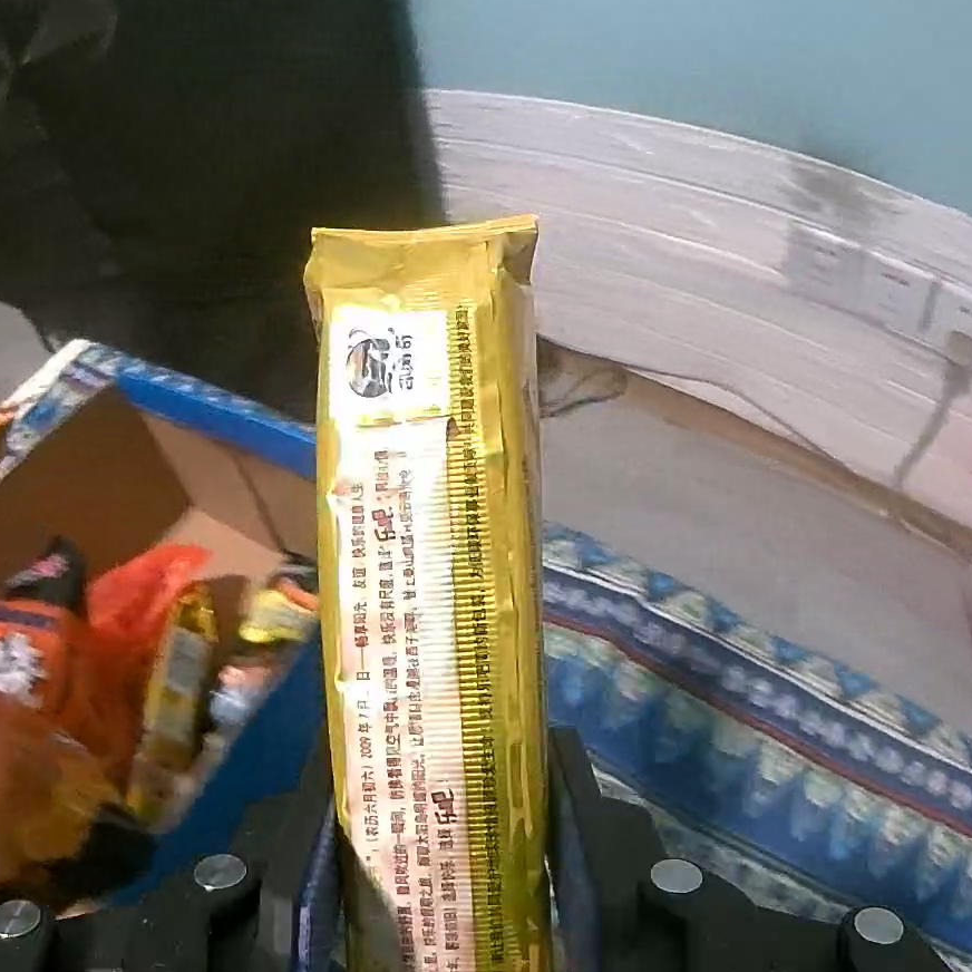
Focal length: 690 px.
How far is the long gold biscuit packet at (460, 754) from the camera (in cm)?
9.5
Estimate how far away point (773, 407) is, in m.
0.797
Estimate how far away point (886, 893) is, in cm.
23.2
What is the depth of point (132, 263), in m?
0.611
